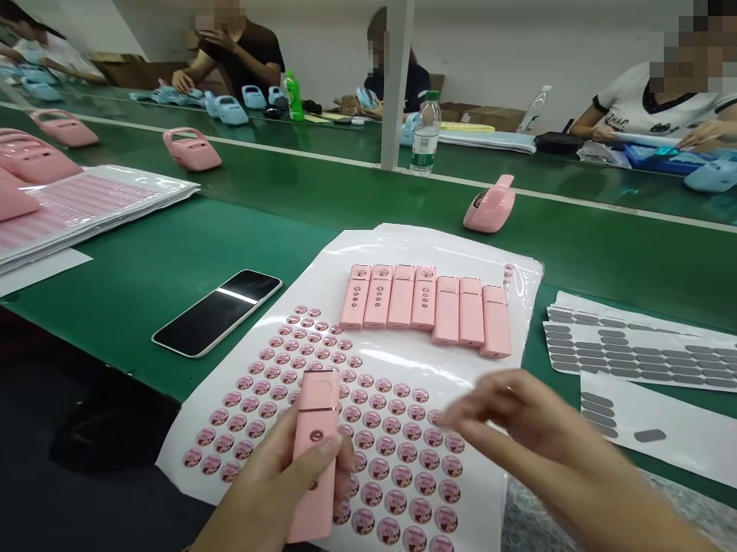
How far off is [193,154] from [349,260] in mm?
643

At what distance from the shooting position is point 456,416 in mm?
148

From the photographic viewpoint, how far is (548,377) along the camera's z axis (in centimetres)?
26.5

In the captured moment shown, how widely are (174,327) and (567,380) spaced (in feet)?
1.61

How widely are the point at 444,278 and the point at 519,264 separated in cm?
15.4

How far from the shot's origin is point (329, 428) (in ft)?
0.56

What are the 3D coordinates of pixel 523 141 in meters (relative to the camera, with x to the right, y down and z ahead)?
(0.599, -0.687, 0.893)

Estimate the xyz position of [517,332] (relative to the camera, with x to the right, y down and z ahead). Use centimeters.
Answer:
(19.4, 9.7, 29.6)

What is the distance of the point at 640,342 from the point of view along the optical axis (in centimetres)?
28.2

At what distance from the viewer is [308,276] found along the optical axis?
36.4cm

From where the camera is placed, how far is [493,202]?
403mm

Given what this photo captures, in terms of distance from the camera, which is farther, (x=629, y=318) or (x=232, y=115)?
(x=232, y=115)

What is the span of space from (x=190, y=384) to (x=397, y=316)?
0.25m

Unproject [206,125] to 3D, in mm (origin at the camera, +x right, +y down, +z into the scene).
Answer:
(-860, -1067, 1347)

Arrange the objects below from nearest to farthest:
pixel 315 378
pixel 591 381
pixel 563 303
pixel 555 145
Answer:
pixel 315 378, pixel 591 381, pixel 563 303, pixel 555 145

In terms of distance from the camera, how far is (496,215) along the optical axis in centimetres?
41.8

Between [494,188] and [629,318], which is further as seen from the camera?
[494,188]

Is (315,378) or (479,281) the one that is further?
(479,281)

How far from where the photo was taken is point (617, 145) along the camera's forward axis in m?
0.89

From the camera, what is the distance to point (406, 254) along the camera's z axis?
14.52 inches

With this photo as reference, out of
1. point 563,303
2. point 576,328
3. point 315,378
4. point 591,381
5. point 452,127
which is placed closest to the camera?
point 315,378

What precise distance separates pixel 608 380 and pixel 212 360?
1.540 feet

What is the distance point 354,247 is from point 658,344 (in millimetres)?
450
